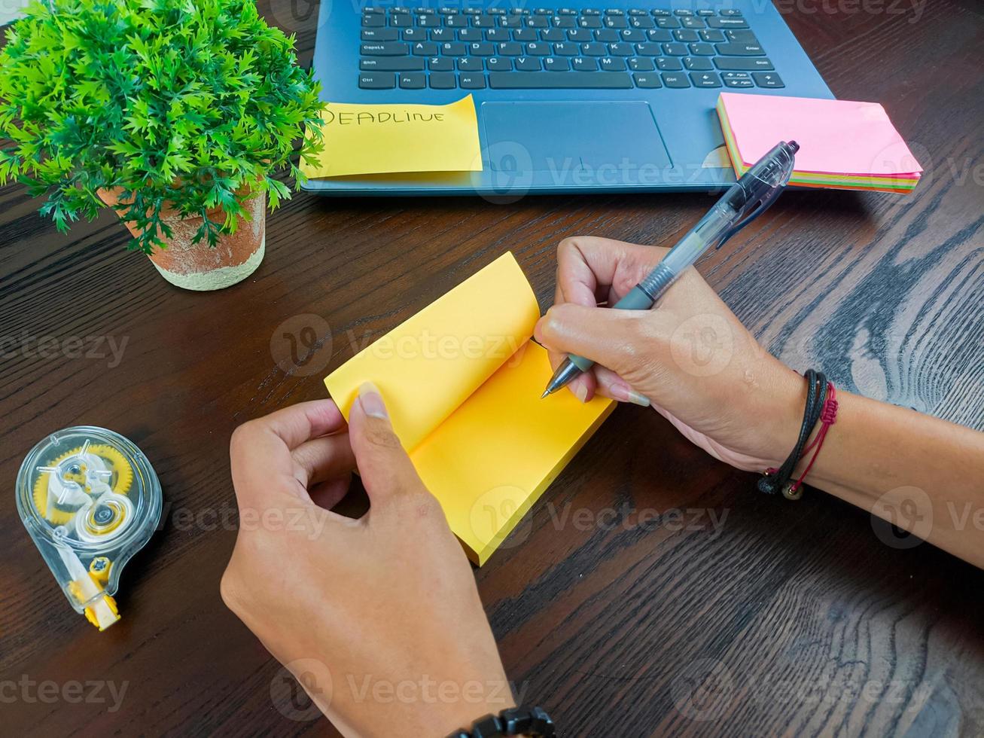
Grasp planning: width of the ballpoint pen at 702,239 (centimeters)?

1.0 cm

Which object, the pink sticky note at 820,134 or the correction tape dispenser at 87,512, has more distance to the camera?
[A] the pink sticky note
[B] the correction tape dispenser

A

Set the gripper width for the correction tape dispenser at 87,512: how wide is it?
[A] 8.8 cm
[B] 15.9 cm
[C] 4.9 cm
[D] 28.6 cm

C

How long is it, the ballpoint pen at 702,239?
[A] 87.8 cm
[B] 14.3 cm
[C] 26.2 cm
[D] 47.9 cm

B

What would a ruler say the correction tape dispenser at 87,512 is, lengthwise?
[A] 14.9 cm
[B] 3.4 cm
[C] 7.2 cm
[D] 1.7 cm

C

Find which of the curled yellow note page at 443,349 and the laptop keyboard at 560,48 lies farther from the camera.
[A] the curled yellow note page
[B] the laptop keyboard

B

